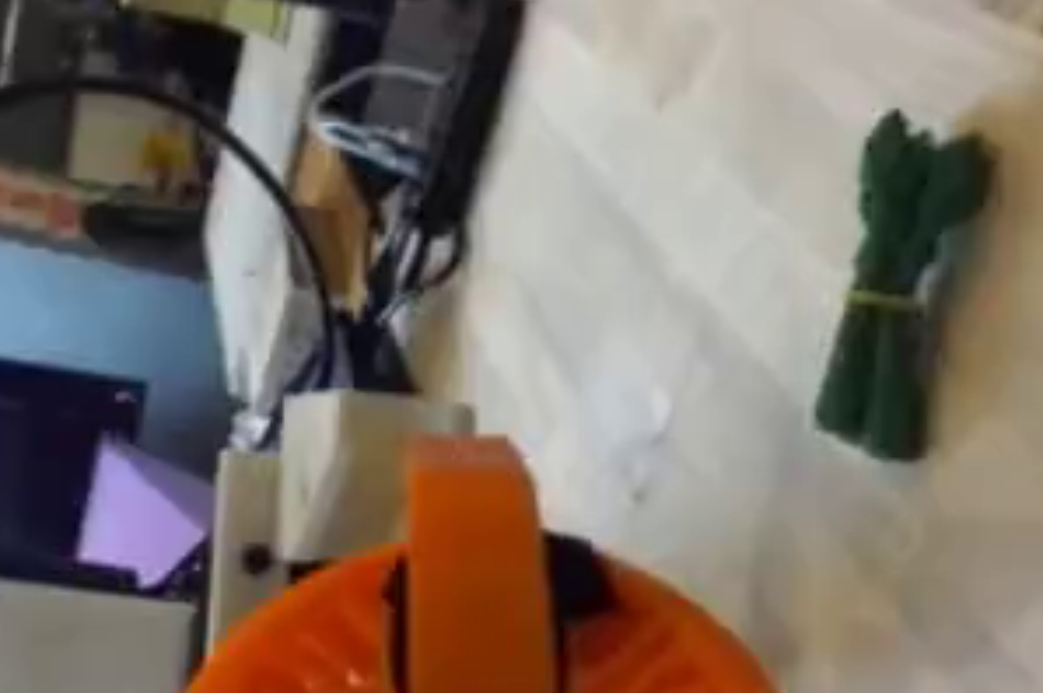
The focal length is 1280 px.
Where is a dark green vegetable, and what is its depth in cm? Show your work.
Location: (894, 271)
Endpoints: (858, 446), (934, 137)
Size in the image = √((934 − 858)² + (446 − 137)²) = 318 px
Actual size ≈ 9.4 cm
Distance from the camera = focal length × actual size / size in the image = 1280 × 9.4 / 318 = 37.8 cm
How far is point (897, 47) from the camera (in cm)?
43.3
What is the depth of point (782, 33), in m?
0.510
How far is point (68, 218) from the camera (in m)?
3.571
